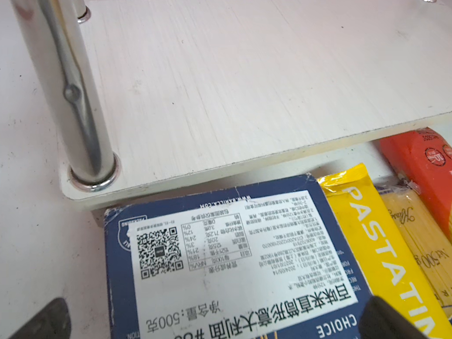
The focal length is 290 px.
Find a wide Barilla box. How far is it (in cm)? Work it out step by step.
Position in the image: (241, 294)
Endpoints: (110, 310), (370, 293)
Size in pixels = √((370 - 110)² + (310 - 293)²) = 261 px
Actual size ≈ 14.0 cm
Depth = focal length · actual size / size in pixels = 290 · 14.0 / 261 = 15.6 cm
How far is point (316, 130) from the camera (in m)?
0.237
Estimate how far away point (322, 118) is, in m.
0.246
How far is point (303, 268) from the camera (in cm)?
16.5
